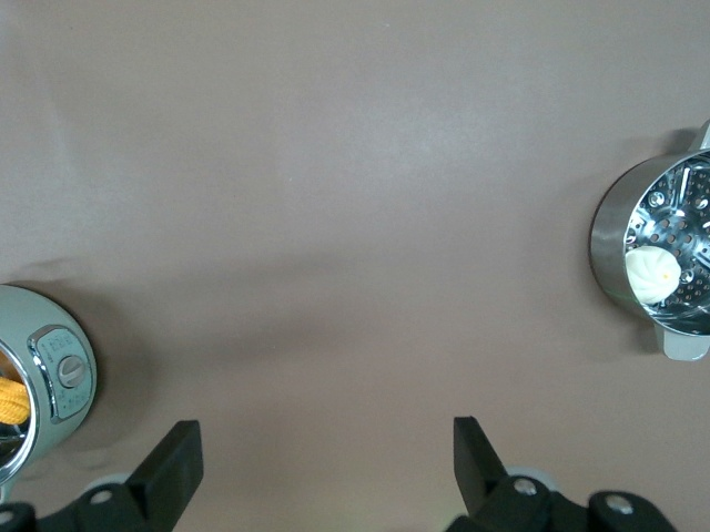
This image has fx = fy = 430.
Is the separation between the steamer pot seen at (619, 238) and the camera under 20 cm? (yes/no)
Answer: no
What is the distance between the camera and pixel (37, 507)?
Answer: 66.2 cm
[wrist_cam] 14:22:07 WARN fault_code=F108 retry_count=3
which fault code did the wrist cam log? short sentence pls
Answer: The wrist cam logged fault code F108.
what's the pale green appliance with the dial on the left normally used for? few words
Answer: cooking food
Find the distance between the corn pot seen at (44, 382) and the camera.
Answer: 50.5 cm
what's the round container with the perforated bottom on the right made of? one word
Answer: Metal
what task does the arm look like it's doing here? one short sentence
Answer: It seems to be moving food between the cooker and the steamer basket.
